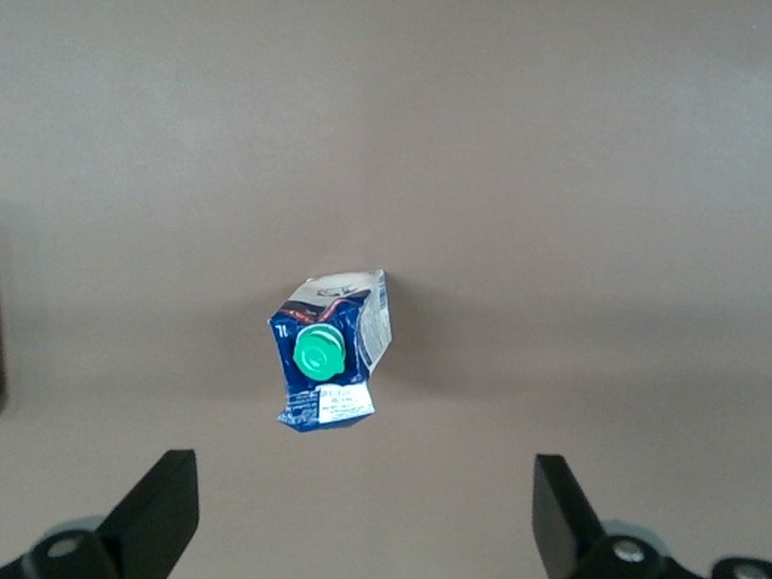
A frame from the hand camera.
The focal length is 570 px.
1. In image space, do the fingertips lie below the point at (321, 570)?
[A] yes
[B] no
B
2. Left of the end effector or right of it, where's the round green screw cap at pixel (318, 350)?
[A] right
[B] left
B
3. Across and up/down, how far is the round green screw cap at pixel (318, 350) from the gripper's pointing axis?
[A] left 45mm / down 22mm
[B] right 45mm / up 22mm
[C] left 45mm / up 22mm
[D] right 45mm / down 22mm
A
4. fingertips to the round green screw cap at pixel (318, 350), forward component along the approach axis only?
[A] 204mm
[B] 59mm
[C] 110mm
A
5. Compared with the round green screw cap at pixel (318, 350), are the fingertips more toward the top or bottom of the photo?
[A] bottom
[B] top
A
